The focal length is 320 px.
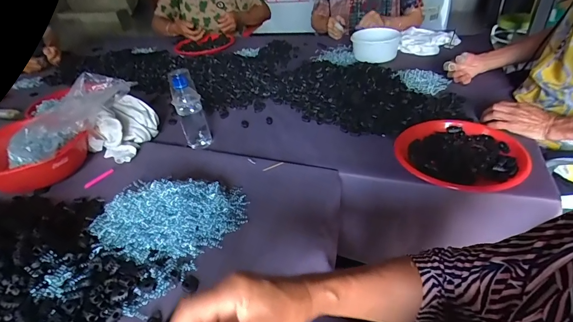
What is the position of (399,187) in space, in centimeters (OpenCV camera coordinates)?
(22.1, 5.2, 63.2)

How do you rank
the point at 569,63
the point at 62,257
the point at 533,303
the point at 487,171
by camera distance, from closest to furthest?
the point at 533,303, the point at 62,257, the point at 487,171, the point at 569,63

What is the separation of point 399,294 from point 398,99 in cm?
59.5

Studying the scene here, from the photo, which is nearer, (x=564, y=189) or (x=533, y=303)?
(x=533, y=303)

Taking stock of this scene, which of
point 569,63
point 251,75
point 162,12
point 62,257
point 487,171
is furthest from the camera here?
point 162,12

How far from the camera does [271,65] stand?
1248 millimetres

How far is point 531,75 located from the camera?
77.0cm

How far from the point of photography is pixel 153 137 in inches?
32.57

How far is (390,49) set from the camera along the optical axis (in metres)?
1.101

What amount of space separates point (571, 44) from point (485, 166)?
0.344 m

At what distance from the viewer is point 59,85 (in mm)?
1237

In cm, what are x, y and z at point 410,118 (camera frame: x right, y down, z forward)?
(29.5, -10.1, 76.5)

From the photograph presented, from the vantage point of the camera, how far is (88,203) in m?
0.621

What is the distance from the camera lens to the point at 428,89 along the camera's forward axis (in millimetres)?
905

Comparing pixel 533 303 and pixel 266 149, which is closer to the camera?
pixel 533 303

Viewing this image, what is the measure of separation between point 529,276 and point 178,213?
45.0cm

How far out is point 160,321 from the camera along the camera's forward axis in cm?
42.2

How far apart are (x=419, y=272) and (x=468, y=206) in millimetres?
306

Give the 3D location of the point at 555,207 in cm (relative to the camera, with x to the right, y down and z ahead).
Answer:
(45.1, 7.9, 54.1)

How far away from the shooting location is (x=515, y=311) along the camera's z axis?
0.866ft

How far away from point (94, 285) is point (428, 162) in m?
0.599

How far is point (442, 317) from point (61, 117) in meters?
0.701

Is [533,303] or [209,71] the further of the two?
[209,71]
